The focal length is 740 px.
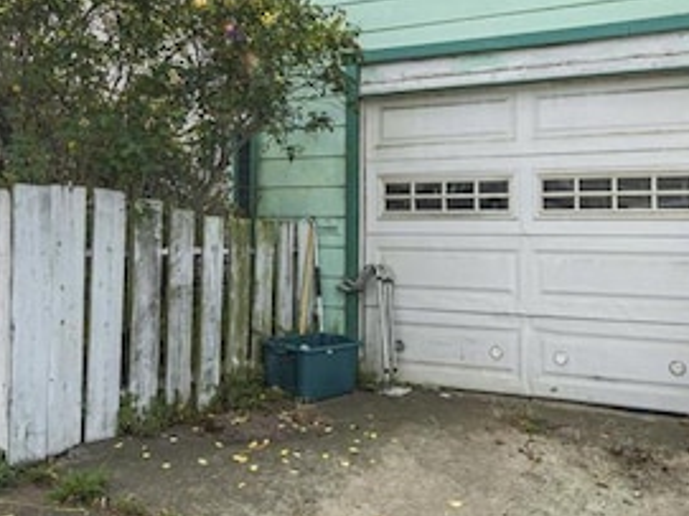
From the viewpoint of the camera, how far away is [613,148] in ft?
16.1

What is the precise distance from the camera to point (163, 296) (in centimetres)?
436

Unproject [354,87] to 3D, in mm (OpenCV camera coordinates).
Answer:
(85, -1298, 5601)

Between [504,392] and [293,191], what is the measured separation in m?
2.28

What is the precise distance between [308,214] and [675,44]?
9.46ft

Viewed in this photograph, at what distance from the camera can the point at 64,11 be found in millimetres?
3778

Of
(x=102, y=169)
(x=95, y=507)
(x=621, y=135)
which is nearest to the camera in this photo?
(x=95, y=507)

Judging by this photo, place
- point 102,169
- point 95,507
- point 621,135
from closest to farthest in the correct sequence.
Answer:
point 95,507 < point 102,169 < point 621,135

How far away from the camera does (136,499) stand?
3247 mm

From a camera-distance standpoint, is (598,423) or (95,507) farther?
(598,423)

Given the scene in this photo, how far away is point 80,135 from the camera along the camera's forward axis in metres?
3.89

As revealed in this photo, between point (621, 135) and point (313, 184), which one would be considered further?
point (313, 184)

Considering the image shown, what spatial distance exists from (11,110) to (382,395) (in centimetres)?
299

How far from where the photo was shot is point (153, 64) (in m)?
4.27

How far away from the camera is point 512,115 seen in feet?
17.2

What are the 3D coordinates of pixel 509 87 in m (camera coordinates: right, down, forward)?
(1.19, -1.22, 5.24)

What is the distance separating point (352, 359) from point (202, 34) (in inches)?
94.0

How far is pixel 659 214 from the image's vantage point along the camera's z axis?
15.6ft

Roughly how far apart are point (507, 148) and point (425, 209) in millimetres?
749

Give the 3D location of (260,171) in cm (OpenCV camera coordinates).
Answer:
(-68, -72, 609)

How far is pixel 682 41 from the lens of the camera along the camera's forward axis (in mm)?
4630

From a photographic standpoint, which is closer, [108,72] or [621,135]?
[108,72]

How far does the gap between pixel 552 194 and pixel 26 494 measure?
12.0 feet
